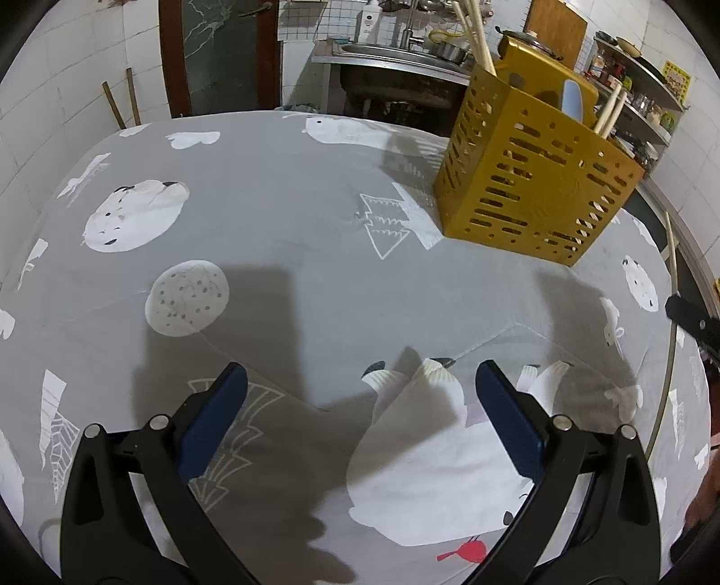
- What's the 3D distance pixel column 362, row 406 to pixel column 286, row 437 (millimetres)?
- 42mm
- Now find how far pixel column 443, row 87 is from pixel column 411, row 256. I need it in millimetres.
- 925mm
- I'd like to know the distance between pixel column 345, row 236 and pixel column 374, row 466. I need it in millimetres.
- 147mm
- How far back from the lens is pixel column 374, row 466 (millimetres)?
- 117mm
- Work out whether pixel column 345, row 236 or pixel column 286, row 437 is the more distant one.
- pixel column 345, row 236
